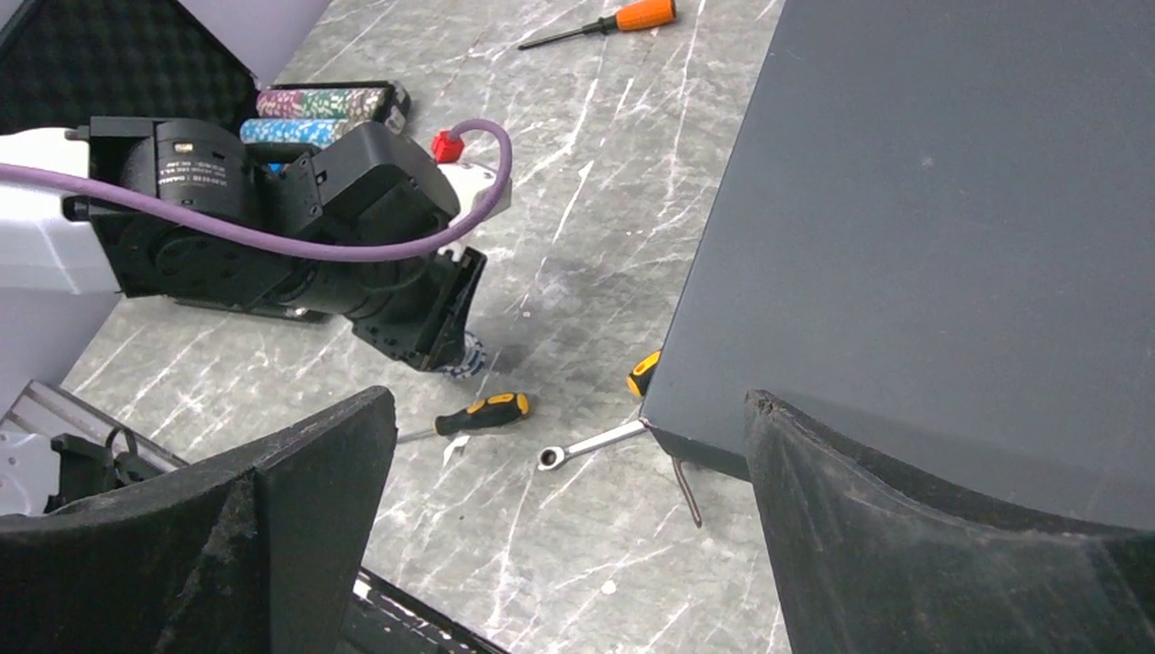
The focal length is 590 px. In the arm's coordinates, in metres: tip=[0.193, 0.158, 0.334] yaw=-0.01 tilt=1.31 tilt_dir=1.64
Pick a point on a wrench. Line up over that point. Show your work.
Wrench: pixel (555, 455)
Where the gripper would land: (698, 522)
Gap right in the picture ≈ -0.118 m
Gap up in the picture ≈ 0.058 m
Picture right, in the arm's axes = (cos(yaw), sin(yaw)) = (cos(-0.01), sin(-0.01)) = (1.000, -0.010)
Picture up, in the arm's axes = (-sin(yaw), cos(yaw)) = (0.010, 1.000)
Move = gap right × picture right + gap up × picture up = -0.118 × (1.000, -0.010) + 0.058 × (0.010, 1.000) = (-0.117, 0.059) m
Goal = tip + move = (0.193, 0.158) + (-0.117, 0.059) = (0.076, 0.217) m
Length of the move = √((-0.117)² + 0.059²) = 0.131 m
Lined up to begin with (within 0.02 m)? 0.131 ≥ 0.02, so no
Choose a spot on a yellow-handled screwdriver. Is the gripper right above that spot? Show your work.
Yellow-handled screwdriver: pixel (499, 409)
Where the gripper would land: (698, 522)
Gap right in the picture ≈ -0.160 m
Gap up in the picture ≈ 0.094 m
Picture right, in the arm's axes = (cos(yaw), sin(yaw)) = (cos(-0.01), sin(-0.01)) = (1.000, -0.010)
Picture up, in the arm's axes = (-sin(yaw), cos(yaw)) = (0.010, 1.000)
Move = gap right × picture right + gap up × picture up = -0.160 × (1.000, -0.010) + 0.094 × (0.010, 1.000) = (-0.159, 0.096) m
Goal = tip + move = (0.193, 0.158) + (-0.159, 0.096) = (0.034, 0.254) m
Length of the move = √((-0.159)² + 0.096²) = 0.186 m
Lined up (within 0.02 m)? 0.186 ≥ 0.02, so no
